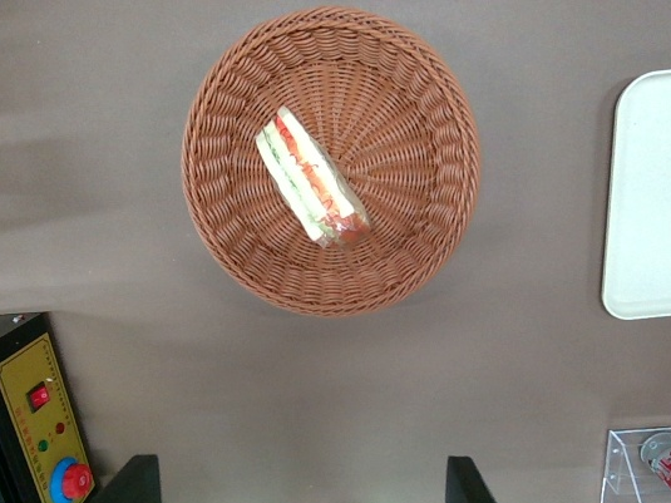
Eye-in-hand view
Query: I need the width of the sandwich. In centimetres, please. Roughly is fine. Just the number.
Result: 5
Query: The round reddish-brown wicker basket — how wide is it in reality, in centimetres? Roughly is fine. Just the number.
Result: 29
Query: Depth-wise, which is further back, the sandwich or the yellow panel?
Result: yellow panel
